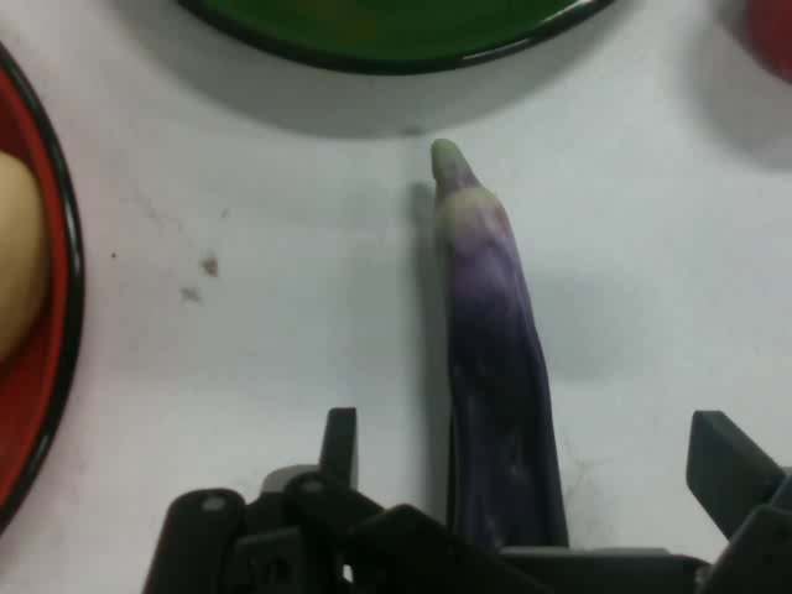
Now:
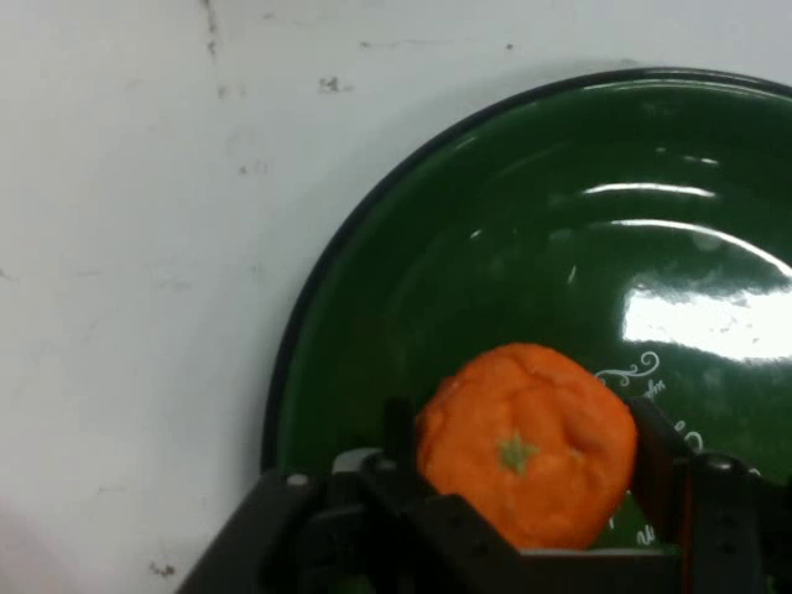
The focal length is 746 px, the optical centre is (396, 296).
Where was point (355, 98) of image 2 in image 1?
out of view
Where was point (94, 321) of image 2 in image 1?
out of view
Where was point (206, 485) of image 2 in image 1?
out of view
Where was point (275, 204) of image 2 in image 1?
out of view
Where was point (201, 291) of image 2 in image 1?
out of view
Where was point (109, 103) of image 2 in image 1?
out of view
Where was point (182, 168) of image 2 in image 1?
out of view
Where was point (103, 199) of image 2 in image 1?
out of view
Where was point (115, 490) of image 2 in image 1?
out of view
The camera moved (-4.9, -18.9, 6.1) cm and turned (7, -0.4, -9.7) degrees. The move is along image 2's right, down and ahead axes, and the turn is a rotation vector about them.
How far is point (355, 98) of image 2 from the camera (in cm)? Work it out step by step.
In image 1: out of view, so can't triangulate
Estimated depth ≈ 26.0 cm
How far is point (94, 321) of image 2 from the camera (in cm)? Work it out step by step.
In image 1: out of view, so can't triangulate
Estimated depth ≈ 24.4 cm
